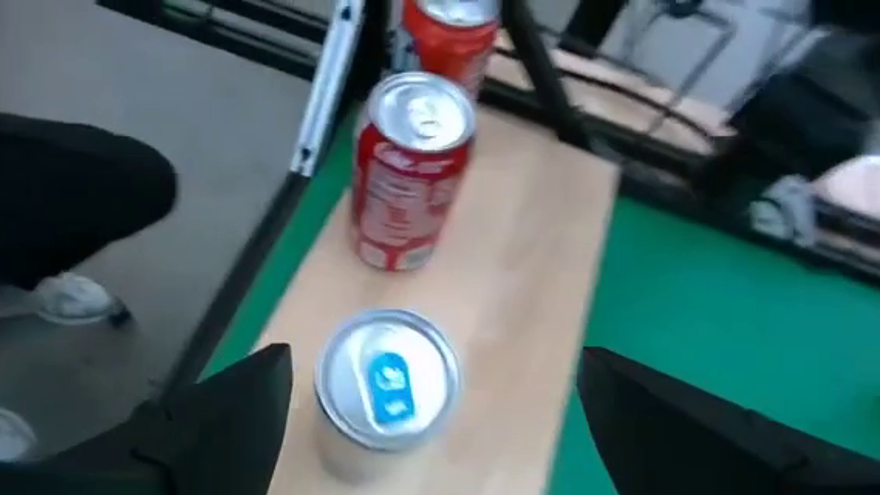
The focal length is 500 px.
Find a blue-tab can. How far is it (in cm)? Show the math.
Position in the image: (387, 365)
Edge pixels: (341, 328), (415, 446)
Size in the image = √((415 - 341)² + (446 - 328)²) = 139 px
True size ≈ 4.9 cm
Distance from the camera = focal length × true size / size in the image = 500 × 4.9 / 139 = 17.6 cm
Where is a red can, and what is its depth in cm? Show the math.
Position in the image: (413, 130)
Edge pixels: (356, 153), (456, 189)
Size in the image = √((456 - 356)² + (189 - 153)²) = 106 px
True size ≈ 5.5 cm
Distance from the camera = focal length × true size / size in the image = 500 × 5.5 / 106 = 25.9 cm
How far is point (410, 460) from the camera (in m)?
0.290
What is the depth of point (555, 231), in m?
0.380
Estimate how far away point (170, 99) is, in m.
1.443
